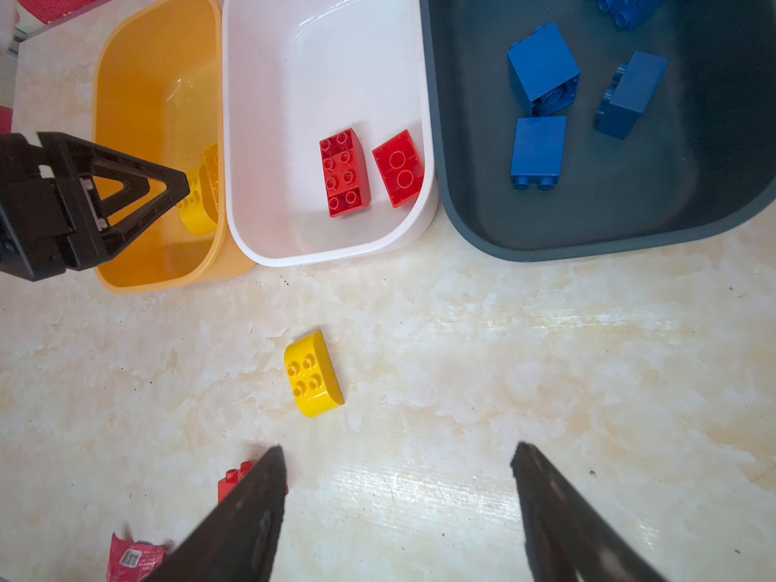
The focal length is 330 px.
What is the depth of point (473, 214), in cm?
24.2
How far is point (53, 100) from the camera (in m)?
0.463
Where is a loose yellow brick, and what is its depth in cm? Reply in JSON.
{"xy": [313, 374], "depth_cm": 26.7}
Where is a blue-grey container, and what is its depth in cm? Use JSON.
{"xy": [484, 211], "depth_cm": 24.4}
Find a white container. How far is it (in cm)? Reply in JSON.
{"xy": [282, 75], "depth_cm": 31.5}
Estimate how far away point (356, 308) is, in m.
0.279
